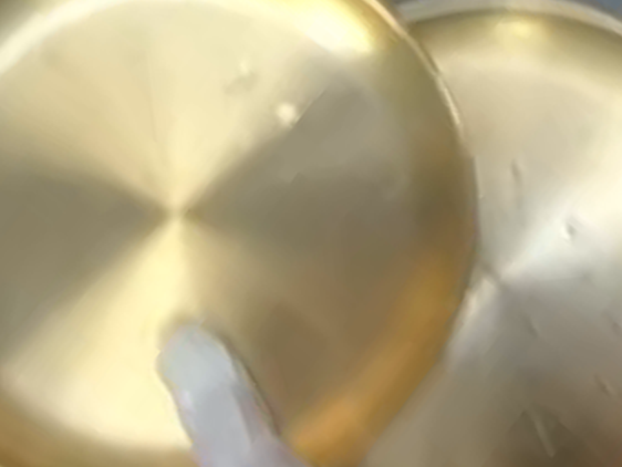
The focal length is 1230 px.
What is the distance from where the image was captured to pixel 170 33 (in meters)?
0.359

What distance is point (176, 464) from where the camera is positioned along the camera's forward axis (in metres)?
0.339

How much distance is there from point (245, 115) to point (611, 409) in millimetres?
143

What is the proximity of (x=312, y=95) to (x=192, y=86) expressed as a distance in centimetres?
3.5

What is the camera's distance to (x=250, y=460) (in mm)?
320

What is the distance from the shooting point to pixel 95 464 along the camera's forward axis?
335mm

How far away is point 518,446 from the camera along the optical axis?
0.374 m

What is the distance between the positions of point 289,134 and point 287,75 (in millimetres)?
17

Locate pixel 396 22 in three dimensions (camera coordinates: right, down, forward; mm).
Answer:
(25, -61, 357)

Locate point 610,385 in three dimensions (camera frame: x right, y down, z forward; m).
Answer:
(0.091, 0.047, 0.377)

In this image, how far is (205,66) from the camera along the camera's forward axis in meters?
0.360

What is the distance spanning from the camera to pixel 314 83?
14.14 inches

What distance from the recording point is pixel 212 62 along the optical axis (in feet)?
1.181

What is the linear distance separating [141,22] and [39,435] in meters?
0.120

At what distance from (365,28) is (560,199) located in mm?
78

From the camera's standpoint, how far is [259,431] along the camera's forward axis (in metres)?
0.326

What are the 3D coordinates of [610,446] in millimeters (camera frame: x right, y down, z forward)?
(92, 65, 379)

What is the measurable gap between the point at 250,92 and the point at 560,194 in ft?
0.320
